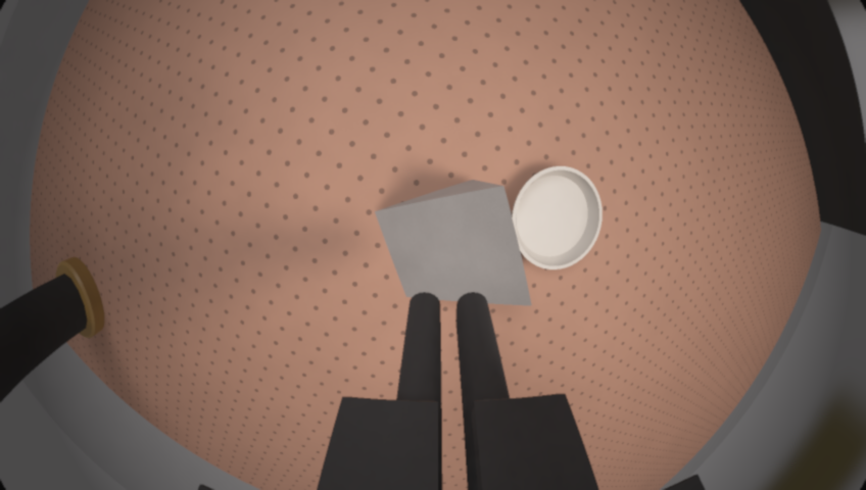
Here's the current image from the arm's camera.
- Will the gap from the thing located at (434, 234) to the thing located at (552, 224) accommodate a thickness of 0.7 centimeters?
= Yes
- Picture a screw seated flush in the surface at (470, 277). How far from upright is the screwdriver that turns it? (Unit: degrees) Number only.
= 44
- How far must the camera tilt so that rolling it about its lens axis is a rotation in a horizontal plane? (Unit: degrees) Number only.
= 15
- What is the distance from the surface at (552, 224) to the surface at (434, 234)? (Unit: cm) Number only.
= 8.8
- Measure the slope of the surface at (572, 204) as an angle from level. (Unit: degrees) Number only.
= 0
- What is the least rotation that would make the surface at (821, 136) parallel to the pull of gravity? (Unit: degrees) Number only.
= 0
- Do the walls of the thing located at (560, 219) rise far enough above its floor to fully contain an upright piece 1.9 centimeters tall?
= No
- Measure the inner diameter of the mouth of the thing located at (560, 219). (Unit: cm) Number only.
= 6.5
